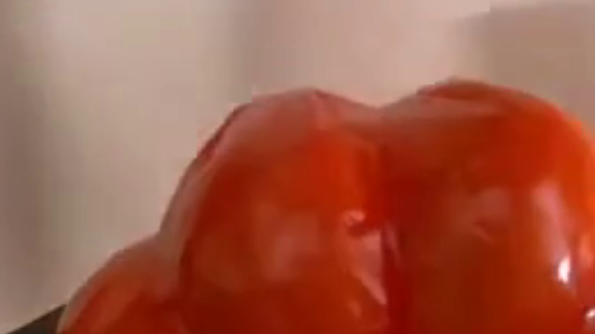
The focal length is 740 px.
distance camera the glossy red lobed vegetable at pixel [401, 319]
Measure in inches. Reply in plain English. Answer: 2.6 inches or so.
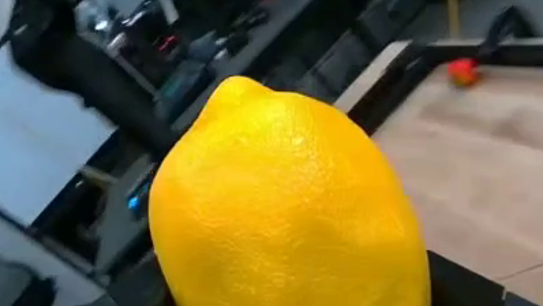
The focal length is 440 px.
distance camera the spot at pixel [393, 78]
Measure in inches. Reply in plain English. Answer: 27.5 inches or so.
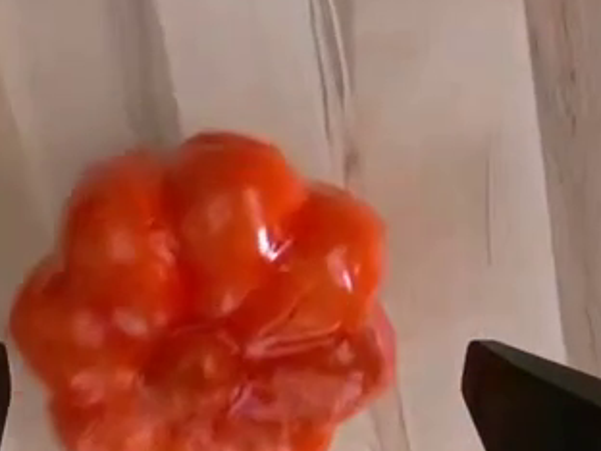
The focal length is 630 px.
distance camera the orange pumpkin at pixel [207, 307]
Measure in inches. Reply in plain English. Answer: 4.5 inches or so.
